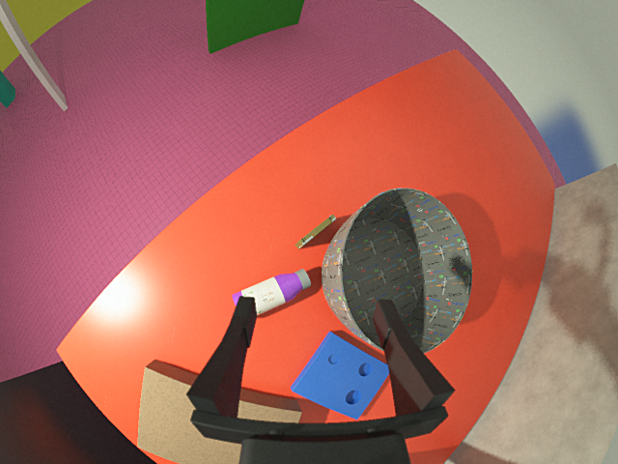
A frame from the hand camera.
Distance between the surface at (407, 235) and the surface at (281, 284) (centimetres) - 25.9 centimeters
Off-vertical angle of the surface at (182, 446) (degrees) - 90°
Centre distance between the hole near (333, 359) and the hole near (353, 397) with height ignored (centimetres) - 8.8 centimeters
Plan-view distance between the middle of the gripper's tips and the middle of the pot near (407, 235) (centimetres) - 17.9 centimeters
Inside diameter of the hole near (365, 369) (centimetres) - 2.6 centimeters
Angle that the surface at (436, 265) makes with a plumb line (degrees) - 8°
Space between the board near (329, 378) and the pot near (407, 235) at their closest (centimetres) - 2.0 centimeters
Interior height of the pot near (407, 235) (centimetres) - 11.5 centimeters
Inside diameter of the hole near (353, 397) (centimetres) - 3.0 centimeters
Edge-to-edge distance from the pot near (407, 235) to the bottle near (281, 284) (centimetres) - 1.9 centimeters
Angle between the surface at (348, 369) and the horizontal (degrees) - 0°
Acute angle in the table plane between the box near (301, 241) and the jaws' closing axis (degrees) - 42°
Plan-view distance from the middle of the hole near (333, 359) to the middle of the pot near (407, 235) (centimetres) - 16.4 centimeters
